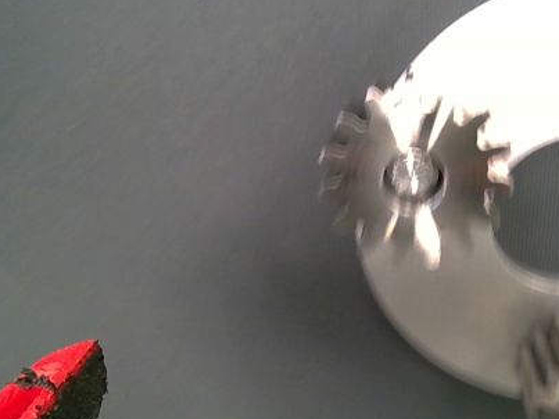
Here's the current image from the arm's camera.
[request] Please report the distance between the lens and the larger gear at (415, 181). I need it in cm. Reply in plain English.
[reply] The larger gear at (415, 181) appears at a camera distance of 13 cm.
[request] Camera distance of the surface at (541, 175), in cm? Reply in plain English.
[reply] In this image, the depth of the surface at (541, 175) is roughly 15 cm.
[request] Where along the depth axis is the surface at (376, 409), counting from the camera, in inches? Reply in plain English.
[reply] From the viewpoint of this photo, the surface at (376, 409) is 8 in away.
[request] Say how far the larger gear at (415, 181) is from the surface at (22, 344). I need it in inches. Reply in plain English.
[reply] The larger gear at (415, 181) and the surface at (22, 344) sit about 7 in from each other.
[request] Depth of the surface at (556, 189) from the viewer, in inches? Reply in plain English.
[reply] Seen from the camera, the surface at (556, 189) lies at a depth of 6 in.
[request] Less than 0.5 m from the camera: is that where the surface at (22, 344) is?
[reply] Yep.
